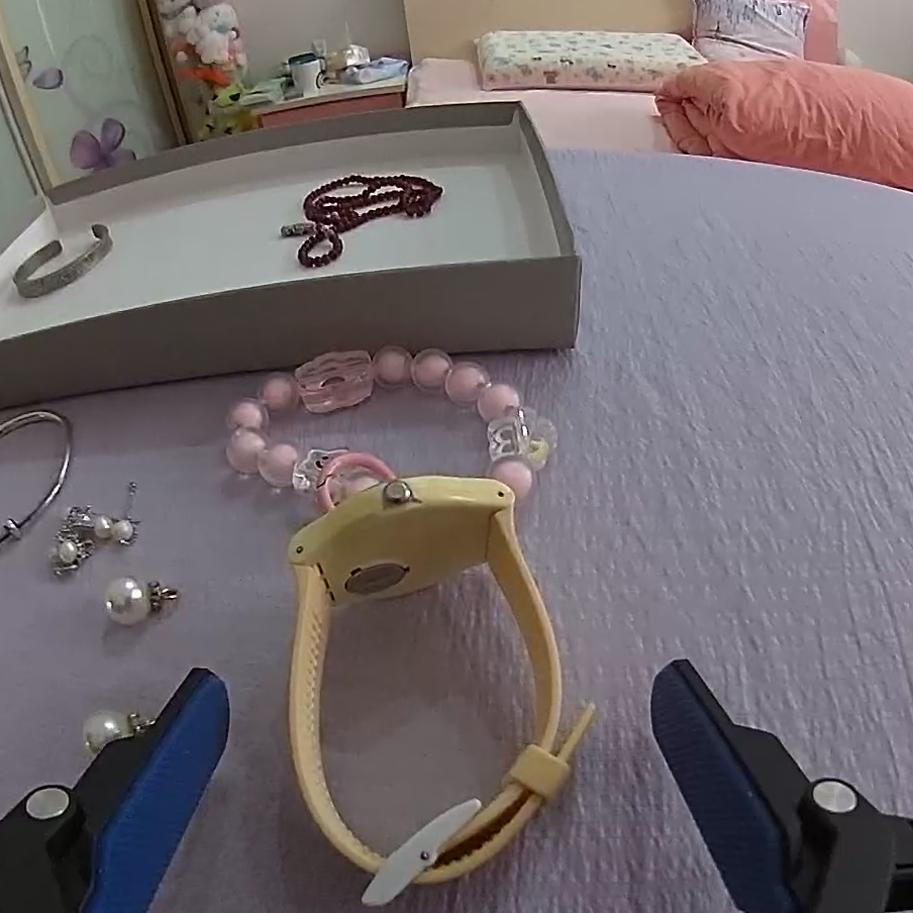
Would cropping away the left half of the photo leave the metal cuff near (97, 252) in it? No.
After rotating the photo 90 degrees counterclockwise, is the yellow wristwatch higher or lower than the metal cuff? Higher.
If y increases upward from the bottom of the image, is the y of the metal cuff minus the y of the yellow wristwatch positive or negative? Positive.
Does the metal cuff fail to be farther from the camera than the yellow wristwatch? No.
